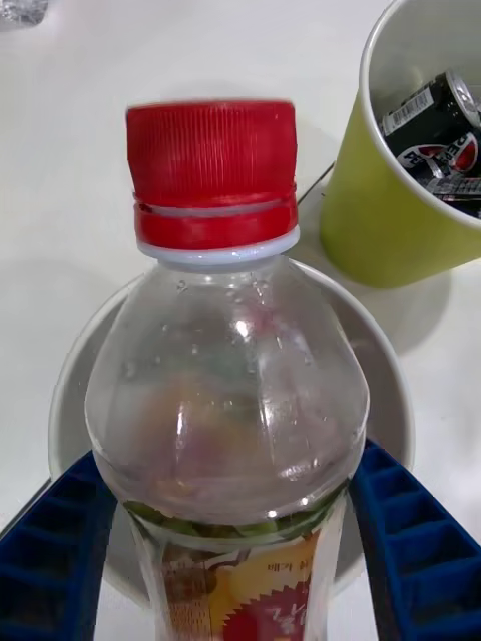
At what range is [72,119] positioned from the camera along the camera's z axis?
1.586 ft

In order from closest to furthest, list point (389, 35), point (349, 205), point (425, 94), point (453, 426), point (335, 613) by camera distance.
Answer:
point (389, 35), point (425, 94), point (349, 205), point (335, 613), point (453, 426)

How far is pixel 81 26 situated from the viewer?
507 mm

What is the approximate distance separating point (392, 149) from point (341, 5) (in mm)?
374

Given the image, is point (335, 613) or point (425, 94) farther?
point (335, 613)

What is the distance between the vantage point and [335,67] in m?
0.520

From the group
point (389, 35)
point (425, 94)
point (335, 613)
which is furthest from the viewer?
point (335, 613)

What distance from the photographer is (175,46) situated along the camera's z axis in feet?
1.673

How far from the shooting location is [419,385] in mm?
460

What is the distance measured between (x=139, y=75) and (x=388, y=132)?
1.153ft

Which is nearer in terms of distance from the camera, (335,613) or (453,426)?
(335,613)

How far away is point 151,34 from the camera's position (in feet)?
1.677

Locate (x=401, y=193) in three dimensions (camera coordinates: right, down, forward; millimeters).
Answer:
(107, -85, 259)

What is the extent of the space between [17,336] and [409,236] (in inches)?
16.22

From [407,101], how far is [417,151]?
0.125ft

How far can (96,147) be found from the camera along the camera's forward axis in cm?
47.8

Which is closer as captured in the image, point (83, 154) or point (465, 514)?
point (465, 514)

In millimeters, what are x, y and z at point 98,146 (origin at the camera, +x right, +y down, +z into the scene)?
(-172, -215, 479)

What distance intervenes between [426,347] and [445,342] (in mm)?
25

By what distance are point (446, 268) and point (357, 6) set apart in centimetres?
42.9

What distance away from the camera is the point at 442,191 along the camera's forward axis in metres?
0.325

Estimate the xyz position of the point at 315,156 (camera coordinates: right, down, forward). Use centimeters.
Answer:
(9.6, -21.0, 49.7)

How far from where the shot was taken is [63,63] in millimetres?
496
